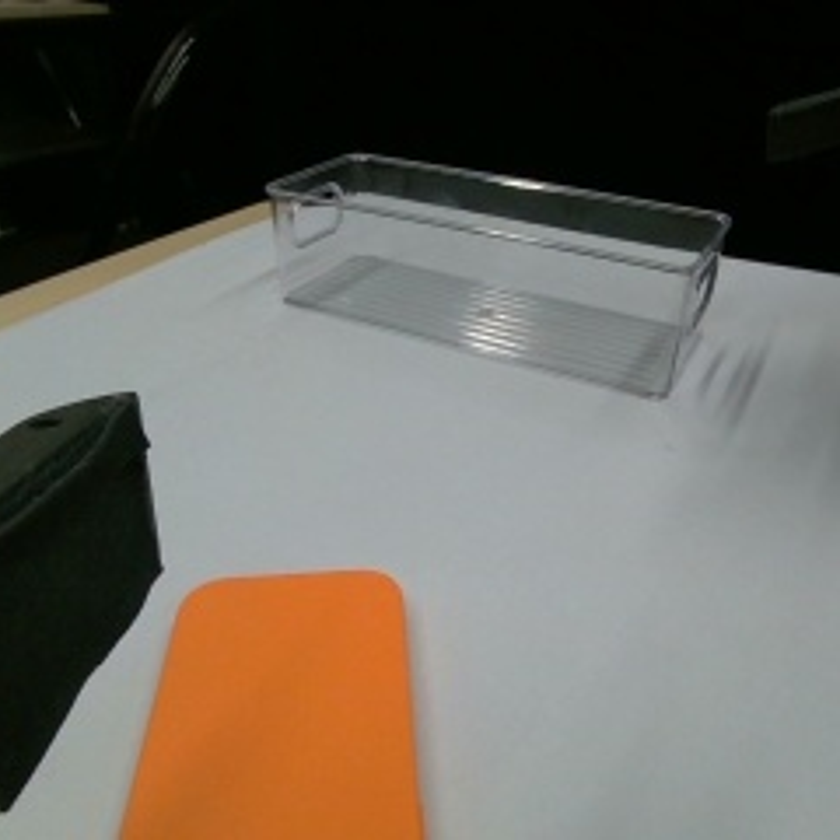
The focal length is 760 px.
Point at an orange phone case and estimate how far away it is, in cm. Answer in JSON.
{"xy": [278, 743], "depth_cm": 21.1}
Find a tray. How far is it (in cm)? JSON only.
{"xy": [547, 274], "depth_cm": 39.5}
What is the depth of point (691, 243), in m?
0.45
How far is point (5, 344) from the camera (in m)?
0.43
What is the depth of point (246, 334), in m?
0.45
